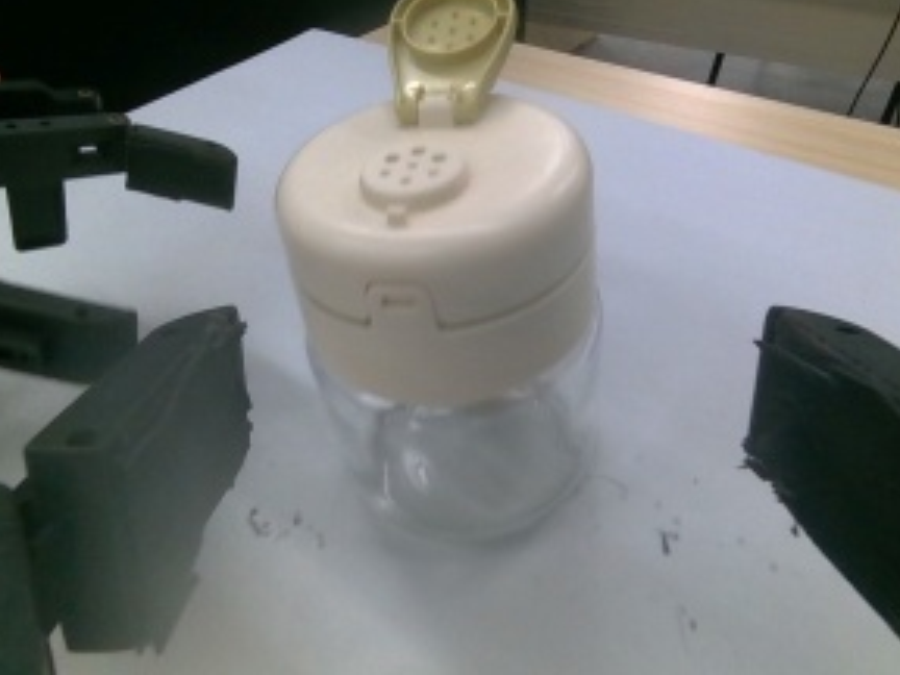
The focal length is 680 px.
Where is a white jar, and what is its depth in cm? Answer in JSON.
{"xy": [432, 210], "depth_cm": 14.8}
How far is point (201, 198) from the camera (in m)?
0.251
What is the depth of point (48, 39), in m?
0.744
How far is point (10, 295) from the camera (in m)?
0.160
